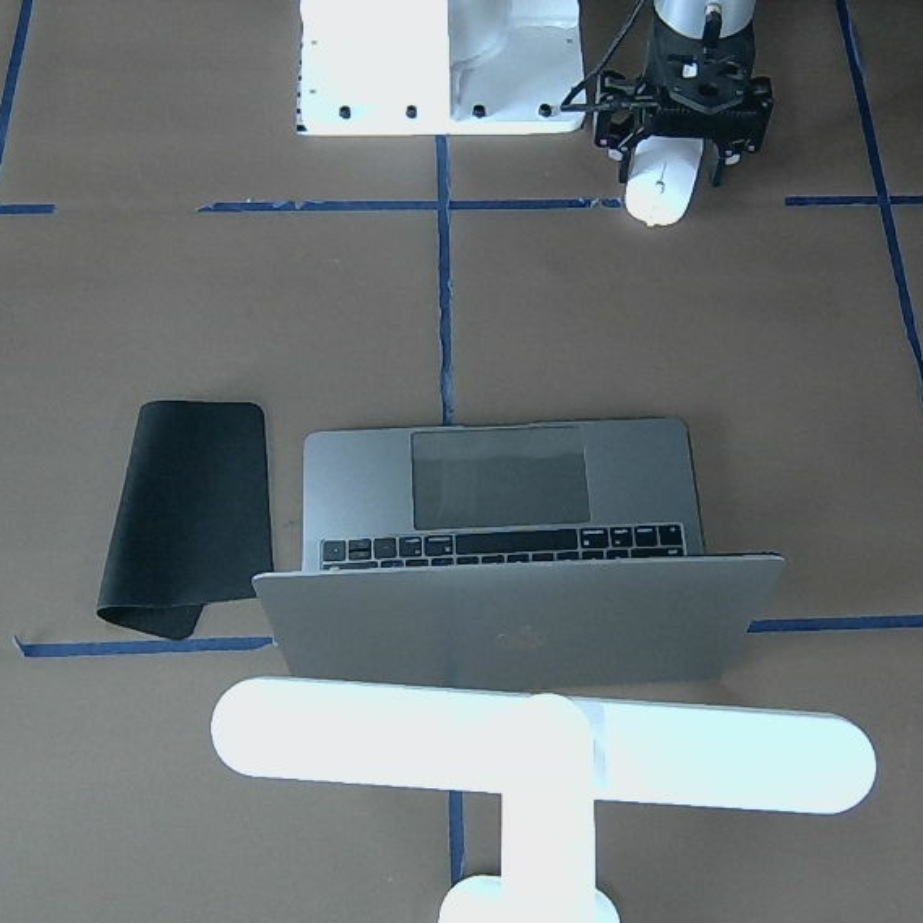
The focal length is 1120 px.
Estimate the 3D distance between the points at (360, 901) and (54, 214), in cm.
63.4
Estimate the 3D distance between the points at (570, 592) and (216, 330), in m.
0.442
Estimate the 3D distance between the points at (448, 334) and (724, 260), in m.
0.253
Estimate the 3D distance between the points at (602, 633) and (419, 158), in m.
0.518
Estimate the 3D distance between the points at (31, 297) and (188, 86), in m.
0.259
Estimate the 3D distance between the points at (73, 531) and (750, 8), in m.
0.636
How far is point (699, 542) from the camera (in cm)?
87.2
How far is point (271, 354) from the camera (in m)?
0.928
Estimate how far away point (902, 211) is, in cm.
101.6
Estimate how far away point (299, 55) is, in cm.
105.8
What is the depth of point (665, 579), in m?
0.651
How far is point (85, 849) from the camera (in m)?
0.762
